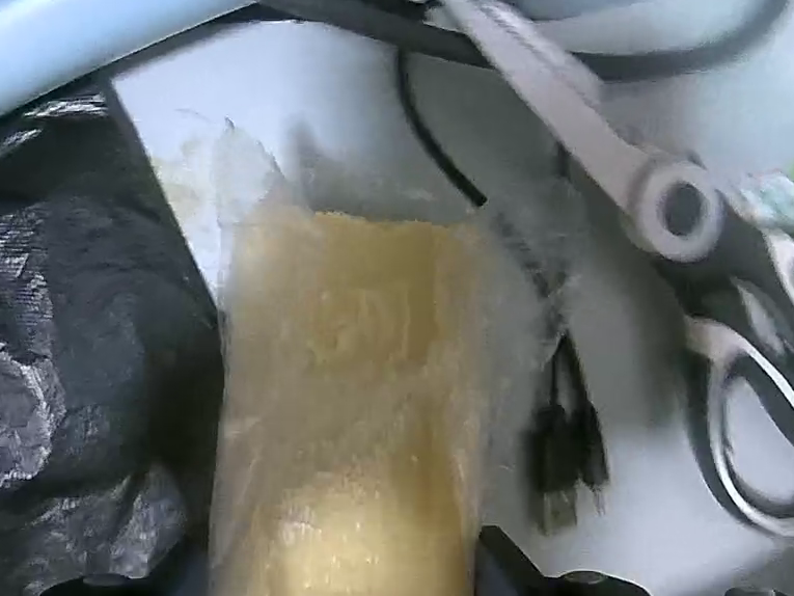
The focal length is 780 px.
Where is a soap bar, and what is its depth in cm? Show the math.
Position in the image: (351, 411)
Edges: (217, 477), (479, 486)
Size in the image = sqrt((479 - 217)^2 + (486 - 477)^2) = 262 px
True size ≈ 4.3 cm
Distance = focal length * true size / size in the image = 780 * 4.3 / 262 = 12.8 cm
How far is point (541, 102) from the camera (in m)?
0.174
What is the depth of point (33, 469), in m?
0.184
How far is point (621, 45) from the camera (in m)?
0.199
